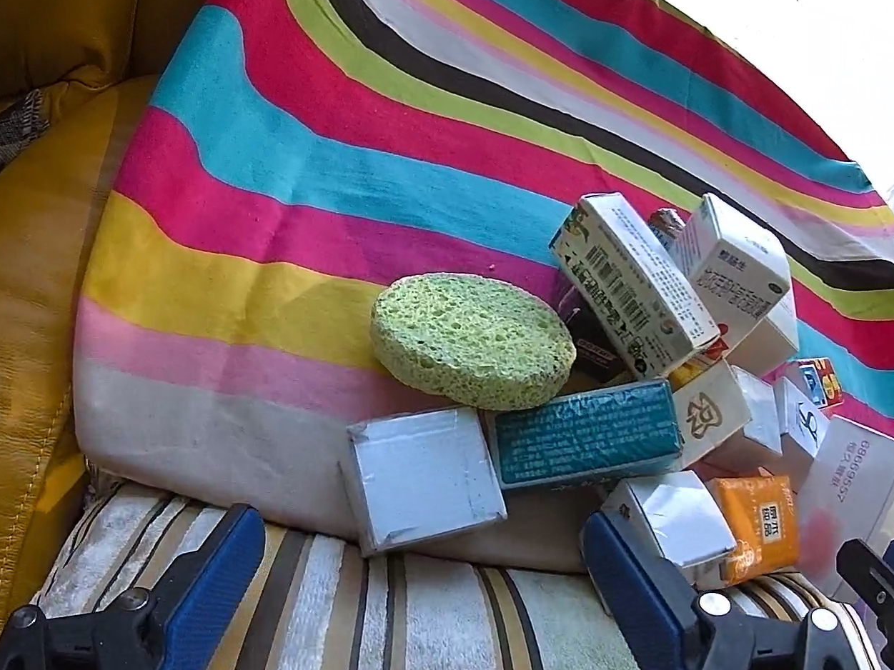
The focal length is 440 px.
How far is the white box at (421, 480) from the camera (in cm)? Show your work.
Physical size ≈ 4.0 cm
Edge pixels: (405, 416), (436, 537)
Apparent size = √((436 − 405)² + (537 − 416)²) = 125 px
Distance = focal length × physical size / apparent size = 440 × 4.0 / 125 = 14.1 cm
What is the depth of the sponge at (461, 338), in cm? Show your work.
Physical size ≈ 7.7 cm
Edge pixels: (370, 317), (573, 364)
Apparent size = √((573 − 370)² + (364 − 317)²) = 208 px
Distance = focal length × physical size / apparent size = 440 × 7.7 / 208 = 16.3 cm
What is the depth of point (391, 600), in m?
0.126
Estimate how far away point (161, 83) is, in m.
0.142
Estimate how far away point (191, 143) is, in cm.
16.4
